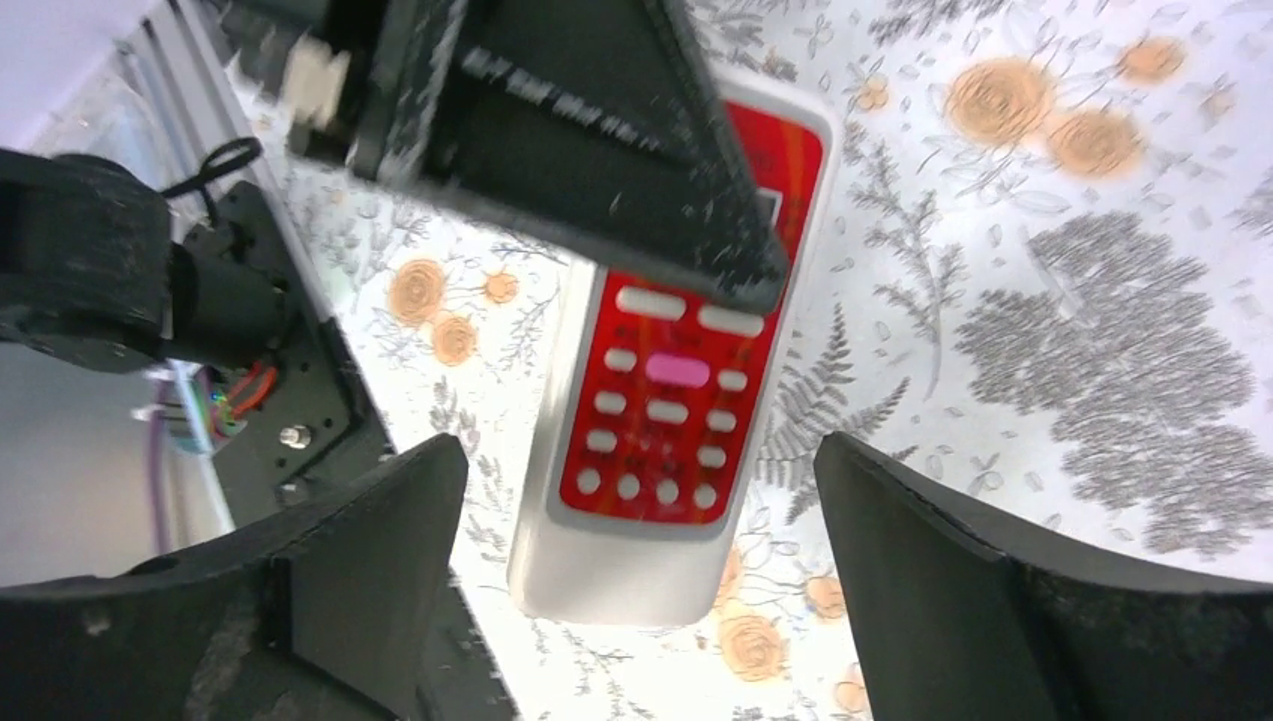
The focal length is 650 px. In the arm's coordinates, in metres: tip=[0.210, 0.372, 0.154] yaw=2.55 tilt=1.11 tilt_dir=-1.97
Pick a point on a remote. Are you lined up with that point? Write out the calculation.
Remote: pixel (665, 368)
Where the gripper would land if it went straight down: (639, 447)
Error right in the image ≈ 0.009 m
Error up in the image ≈ 0.017 m
Image right, in the arm's axes = (cos(yaw), sin(yaw)) = (cos(2.55), sin(2.55)) = (-0.830, 0.558)
Image up, in the arm's axes = (-sin(yaw), cos(yaw)) = (-0.558, -0.830)
Move = error right * image right + error up * image up = 0.009 * (-0.830, 0.558) + 0.017 * (-0.558, -0.830) = (-0.017, -0.009) m
New position = tip + move = (0.210, 0.372) + (-0.017, -0.009) = (0.193, 0.363) m
Distance to move = sqrt((-0.017)^2 + (-0.009)^2) = 0.019 m
Lined up (within 0.02 m)? 0.019 < 0.02, so yes
